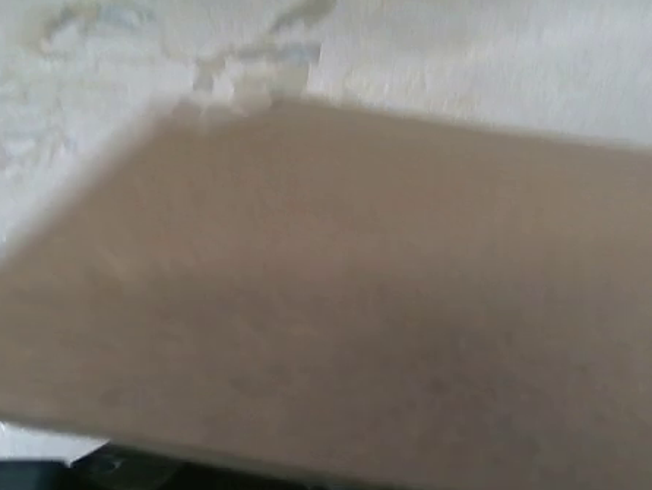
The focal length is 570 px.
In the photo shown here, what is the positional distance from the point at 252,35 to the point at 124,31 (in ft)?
0.167

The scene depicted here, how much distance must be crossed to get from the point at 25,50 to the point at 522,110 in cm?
19.4

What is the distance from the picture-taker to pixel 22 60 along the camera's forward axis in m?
0.219

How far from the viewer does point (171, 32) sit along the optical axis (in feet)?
0.735

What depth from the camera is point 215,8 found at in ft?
0.748

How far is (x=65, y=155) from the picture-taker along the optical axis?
207 millimetres

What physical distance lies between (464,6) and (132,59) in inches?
5.20

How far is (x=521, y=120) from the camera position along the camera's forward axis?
0.214 metres

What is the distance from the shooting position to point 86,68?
219 mm

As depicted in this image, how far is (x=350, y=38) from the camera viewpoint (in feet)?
0.736

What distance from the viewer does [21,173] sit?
20.4 centimetres

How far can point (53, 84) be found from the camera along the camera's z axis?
0.216 meters

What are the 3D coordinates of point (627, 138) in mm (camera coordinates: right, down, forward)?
(109, -39, 213)

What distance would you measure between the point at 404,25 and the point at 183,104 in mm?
91

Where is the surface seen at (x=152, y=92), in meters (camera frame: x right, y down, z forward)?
(-0.066, -0.058, 0.216)

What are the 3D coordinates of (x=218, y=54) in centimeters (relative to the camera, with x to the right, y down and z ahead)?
(-4.2, -7.4, 22.1)
